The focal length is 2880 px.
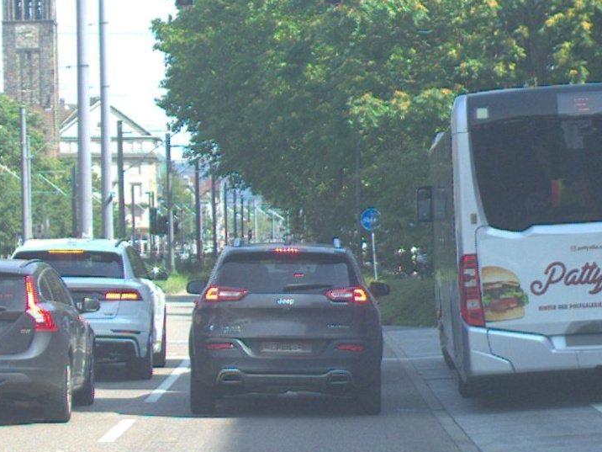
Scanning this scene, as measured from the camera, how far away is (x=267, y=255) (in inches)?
1069

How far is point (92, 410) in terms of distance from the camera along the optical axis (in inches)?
1025

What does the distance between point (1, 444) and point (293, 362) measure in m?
4.64

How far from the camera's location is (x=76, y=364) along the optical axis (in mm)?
25491

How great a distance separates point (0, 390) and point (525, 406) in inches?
203

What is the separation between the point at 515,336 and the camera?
26942 mm

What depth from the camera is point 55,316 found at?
25.4 m

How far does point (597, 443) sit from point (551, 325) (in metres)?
4.49

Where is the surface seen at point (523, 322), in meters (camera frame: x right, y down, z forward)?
(2.08, 0.90, 26.93)

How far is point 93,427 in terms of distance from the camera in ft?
82.8

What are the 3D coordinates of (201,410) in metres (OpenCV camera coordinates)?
(-0.97, 1.78, 27.96)

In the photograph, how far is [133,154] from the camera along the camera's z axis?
248ft

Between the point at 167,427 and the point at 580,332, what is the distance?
4.15 meters

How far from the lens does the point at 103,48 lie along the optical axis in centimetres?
6558

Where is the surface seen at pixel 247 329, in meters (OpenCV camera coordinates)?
(-0.50, 0.95, 26.78)

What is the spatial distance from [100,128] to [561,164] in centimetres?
3932

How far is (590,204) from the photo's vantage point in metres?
26.9
